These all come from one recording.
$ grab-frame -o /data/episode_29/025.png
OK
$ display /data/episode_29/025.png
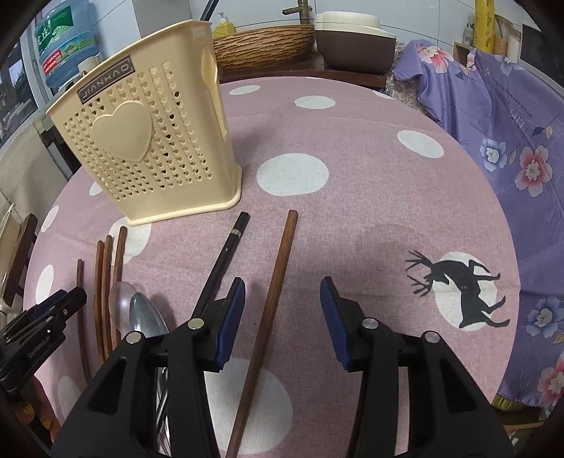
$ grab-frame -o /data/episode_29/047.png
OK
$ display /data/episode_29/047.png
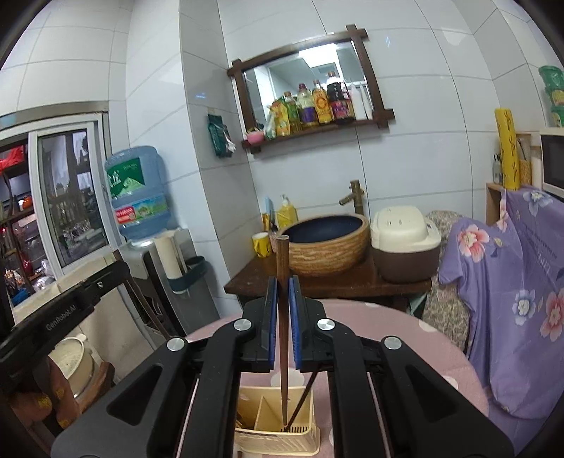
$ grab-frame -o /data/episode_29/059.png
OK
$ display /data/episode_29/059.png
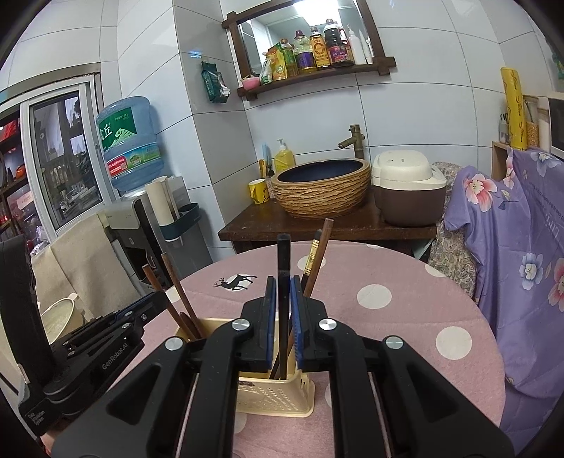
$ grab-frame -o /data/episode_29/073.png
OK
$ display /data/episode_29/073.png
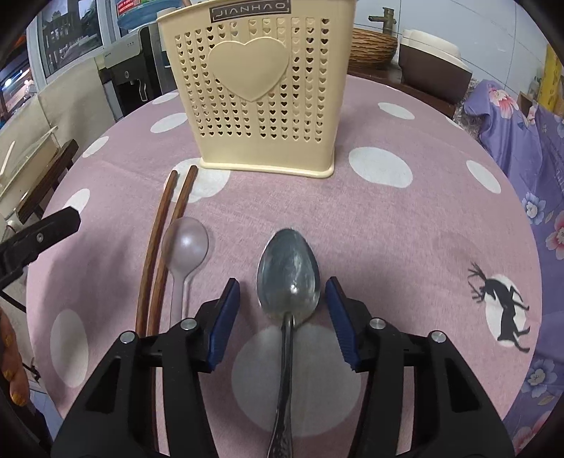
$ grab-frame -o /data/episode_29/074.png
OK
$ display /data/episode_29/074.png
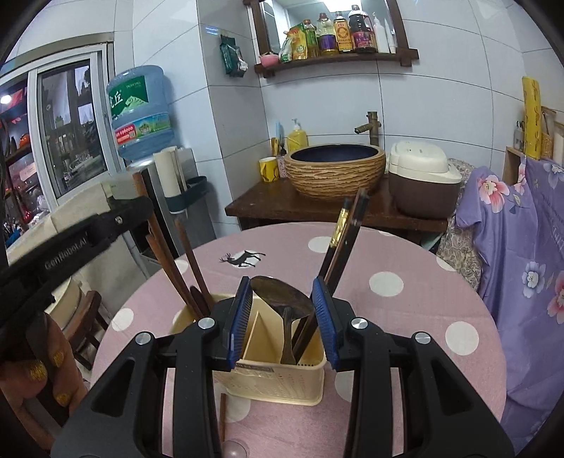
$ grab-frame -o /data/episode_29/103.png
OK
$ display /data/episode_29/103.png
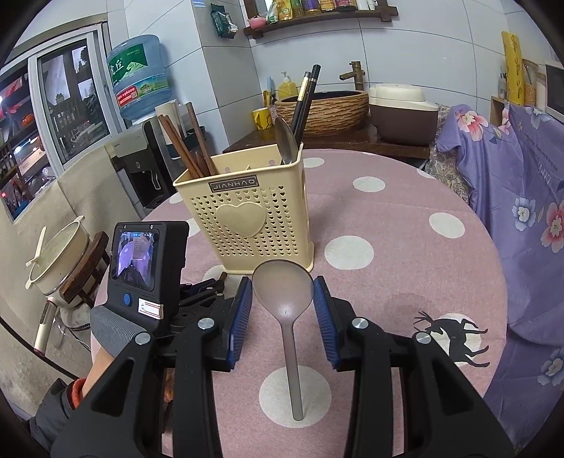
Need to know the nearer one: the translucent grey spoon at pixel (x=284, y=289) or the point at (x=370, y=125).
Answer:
the translucent grey spoon at pixel (x=284, y=289)
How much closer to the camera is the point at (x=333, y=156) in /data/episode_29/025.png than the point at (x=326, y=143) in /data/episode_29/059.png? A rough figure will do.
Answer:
76 cm
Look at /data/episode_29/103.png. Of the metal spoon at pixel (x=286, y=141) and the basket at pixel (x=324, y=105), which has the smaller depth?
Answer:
the metal spoon
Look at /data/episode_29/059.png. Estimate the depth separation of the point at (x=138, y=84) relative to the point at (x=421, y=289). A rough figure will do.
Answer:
35 cm
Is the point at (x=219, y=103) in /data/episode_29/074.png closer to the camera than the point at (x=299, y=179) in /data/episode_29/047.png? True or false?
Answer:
true
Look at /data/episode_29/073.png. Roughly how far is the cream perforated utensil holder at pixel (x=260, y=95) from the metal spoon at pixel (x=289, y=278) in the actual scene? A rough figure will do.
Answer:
12 cm
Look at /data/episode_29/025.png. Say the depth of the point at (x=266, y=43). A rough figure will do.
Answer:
46 cm
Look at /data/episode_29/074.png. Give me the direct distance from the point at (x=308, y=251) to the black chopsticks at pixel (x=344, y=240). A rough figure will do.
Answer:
35 cm
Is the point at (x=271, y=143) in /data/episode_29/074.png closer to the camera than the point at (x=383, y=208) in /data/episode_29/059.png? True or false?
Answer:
false
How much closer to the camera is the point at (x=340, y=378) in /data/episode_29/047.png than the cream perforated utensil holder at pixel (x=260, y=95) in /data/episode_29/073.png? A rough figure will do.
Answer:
8 cm
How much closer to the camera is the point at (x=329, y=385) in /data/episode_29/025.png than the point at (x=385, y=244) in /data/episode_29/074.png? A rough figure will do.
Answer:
38 cm
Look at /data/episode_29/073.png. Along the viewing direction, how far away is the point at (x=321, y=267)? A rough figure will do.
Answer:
14 cm
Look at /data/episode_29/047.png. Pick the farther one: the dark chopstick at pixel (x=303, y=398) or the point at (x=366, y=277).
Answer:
the point at (x=366, y=277)
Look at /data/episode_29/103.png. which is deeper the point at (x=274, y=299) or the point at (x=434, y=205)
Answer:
the point at (x=434, y=205)
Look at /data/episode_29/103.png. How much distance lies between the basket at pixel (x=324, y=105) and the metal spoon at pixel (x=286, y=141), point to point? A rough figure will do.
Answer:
54 cm
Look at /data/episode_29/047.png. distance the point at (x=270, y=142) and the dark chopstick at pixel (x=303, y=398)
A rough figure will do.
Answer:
101 cm
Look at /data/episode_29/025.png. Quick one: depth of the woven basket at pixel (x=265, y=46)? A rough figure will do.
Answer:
47 cm
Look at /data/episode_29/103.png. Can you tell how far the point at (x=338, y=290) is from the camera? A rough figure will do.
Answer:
25 cm
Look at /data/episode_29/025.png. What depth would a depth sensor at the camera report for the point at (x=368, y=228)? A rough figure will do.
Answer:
16 cm
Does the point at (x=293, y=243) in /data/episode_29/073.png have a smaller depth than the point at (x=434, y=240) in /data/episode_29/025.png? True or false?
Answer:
true
